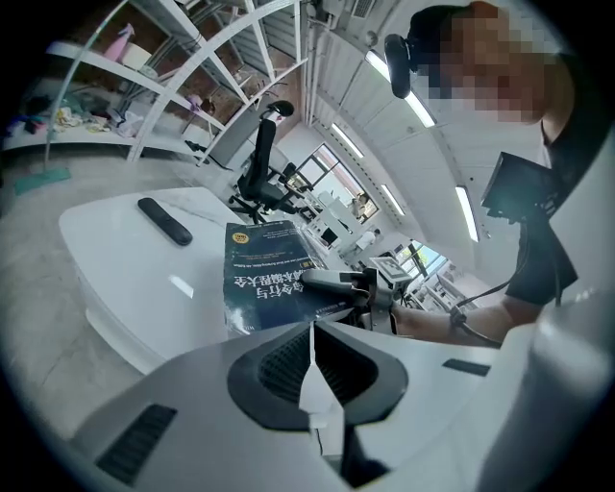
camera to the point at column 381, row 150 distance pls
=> About 2.95 m
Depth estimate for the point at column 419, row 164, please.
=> About 2.26 m
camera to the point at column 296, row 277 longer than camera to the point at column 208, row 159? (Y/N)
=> N
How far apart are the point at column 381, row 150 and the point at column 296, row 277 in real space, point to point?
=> About 4.05 m
